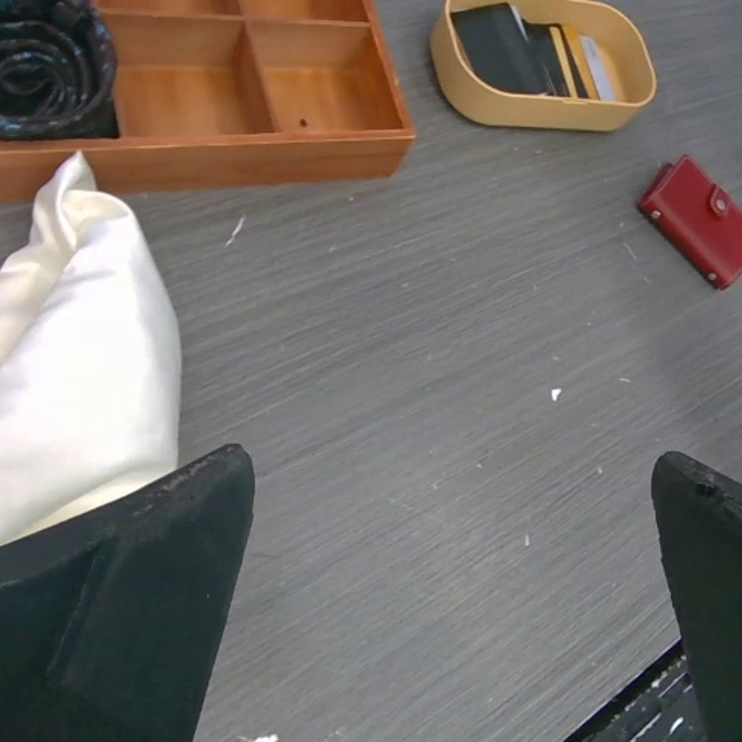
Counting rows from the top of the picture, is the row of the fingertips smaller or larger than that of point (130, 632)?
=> smaller
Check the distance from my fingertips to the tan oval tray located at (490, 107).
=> roughly 41.1 cm
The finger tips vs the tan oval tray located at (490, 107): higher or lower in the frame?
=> lower
